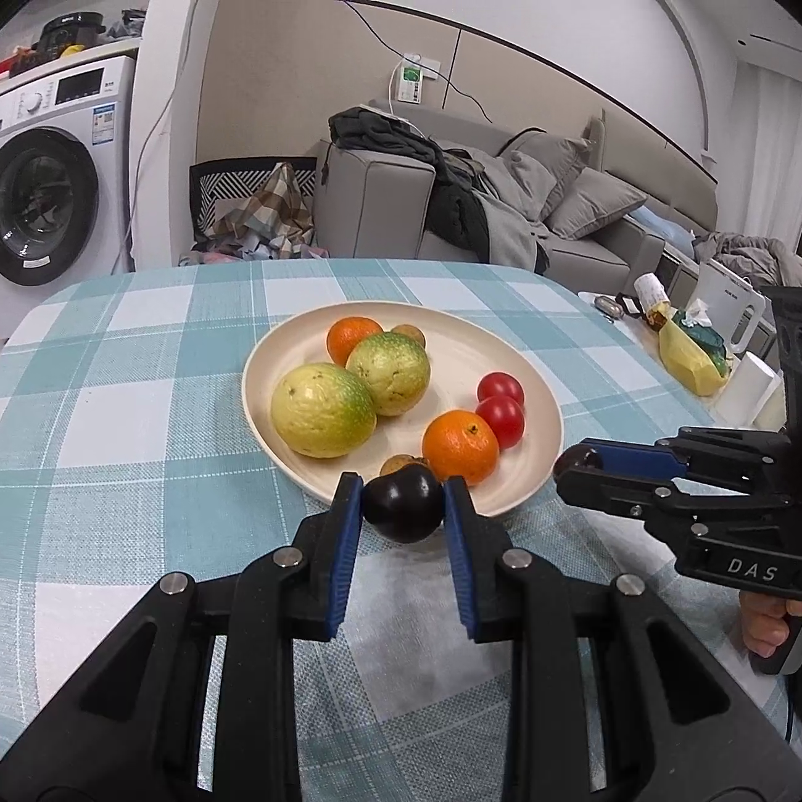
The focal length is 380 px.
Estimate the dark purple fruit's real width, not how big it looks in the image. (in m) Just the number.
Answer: 0.025
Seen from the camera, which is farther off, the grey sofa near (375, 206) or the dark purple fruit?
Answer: grey sofa
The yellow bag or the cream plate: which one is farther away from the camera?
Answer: yellow bag
